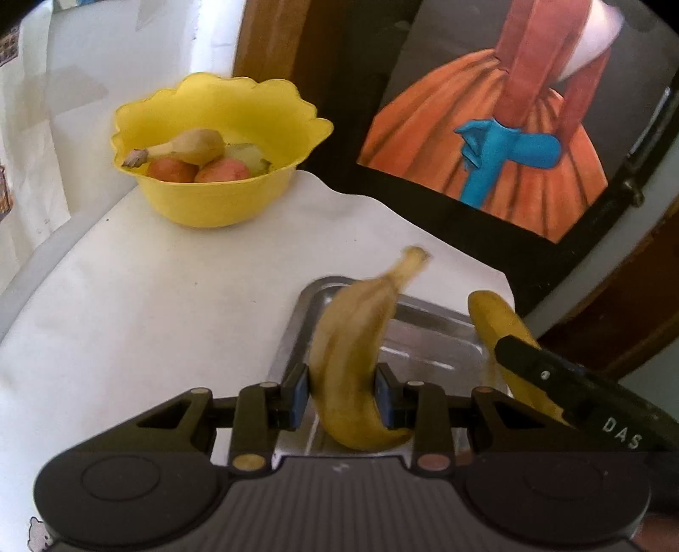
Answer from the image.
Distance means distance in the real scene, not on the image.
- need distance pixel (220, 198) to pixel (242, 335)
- 115 millimetres.
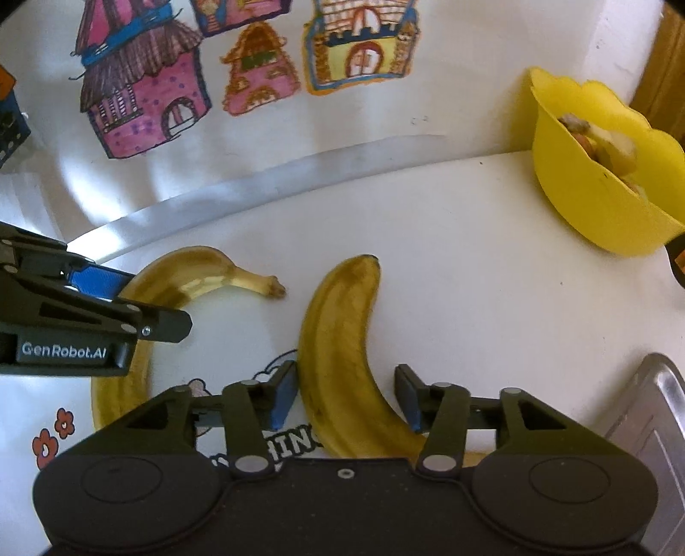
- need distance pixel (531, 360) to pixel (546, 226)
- 135 millimetres.
